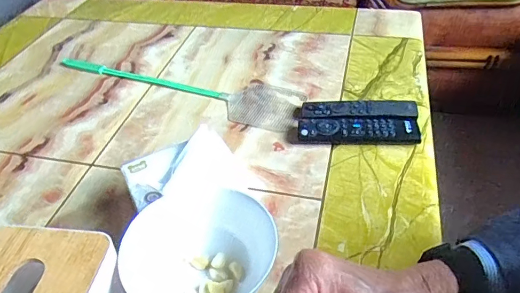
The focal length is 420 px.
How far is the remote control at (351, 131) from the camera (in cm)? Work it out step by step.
Edges: (296, 132), (420, 132)
True span across the line of sight: about 17.0 cm
Span in the image = 420 - 296 = 124 px
Depth = focal length * true span / span in the image = 420 * 17.0 / 124 = 57.6 cm
